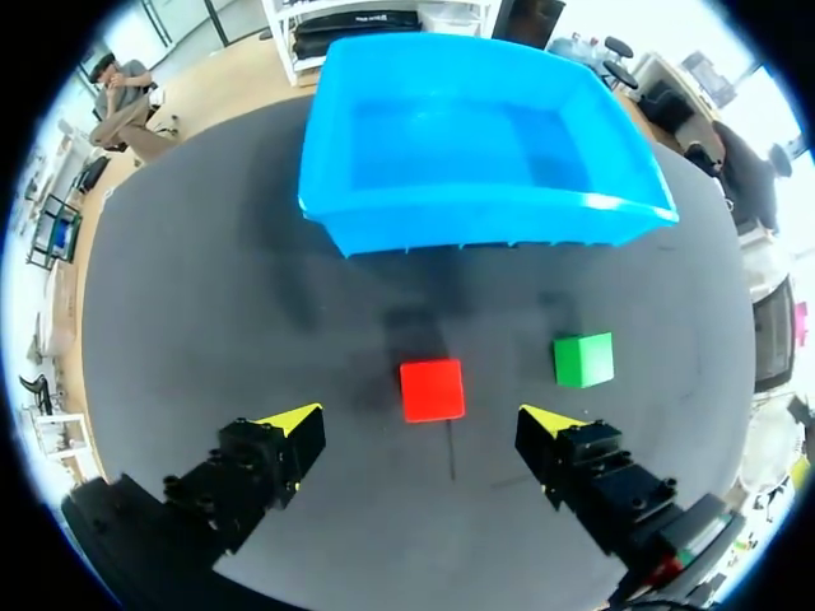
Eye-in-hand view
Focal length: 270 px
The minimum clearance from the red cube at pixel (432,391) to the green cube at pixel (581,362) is 6.9 cm.
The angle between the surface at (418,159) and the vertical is 88 deg.
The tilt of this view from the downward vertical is 10 deg.
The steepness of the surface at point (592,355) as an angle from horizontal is 2 deg.
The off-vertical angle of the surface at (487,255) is 90 deg.
